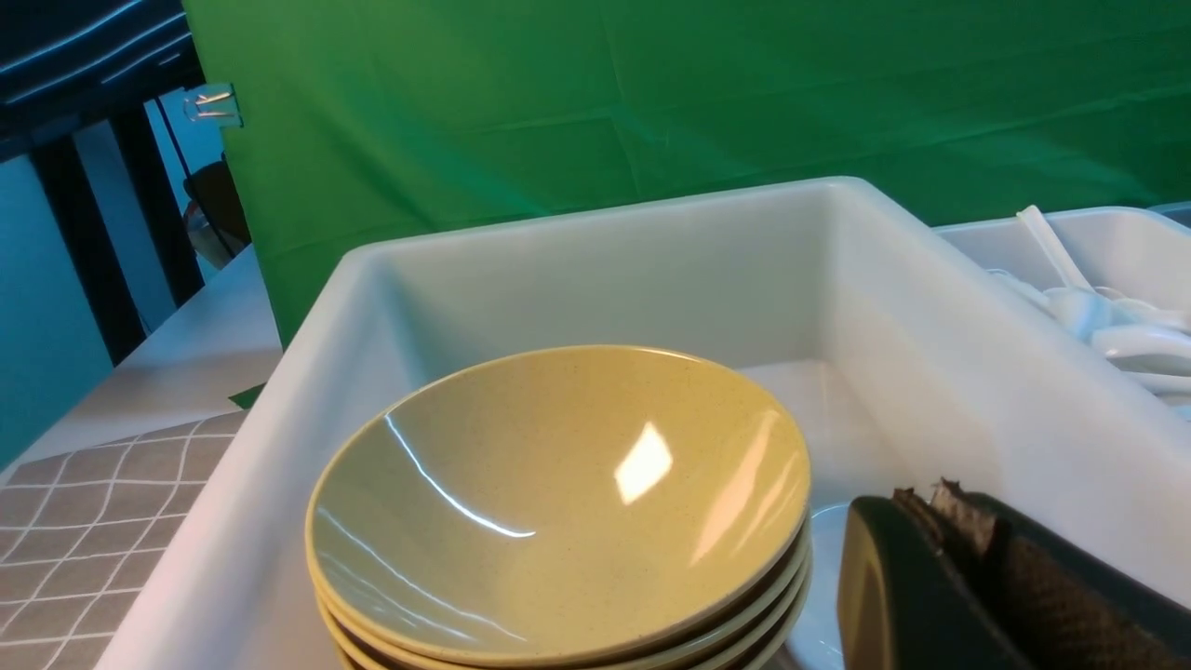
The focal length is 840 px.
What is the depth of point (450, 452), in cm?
41.4
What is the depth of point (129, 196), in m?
0.846
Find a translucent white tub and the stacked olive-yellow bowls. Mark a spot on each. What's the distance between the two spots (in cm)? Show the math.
Translucent white tub: at (596, 221), depth ≈ 63.8 cm
Stacked olive-yellow bowls: at (558, 493), depth ≈ 42.2 cm
Offset in the image plane ≈ 17.1 cm
Depth offset = 63.8 - 42.2 = 21.6 cm
Distance = √(offset in the image plane² + depth offset²) = √(17.1² + 21.6²) = 27.5 cm
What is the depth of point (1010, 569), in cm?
9.5
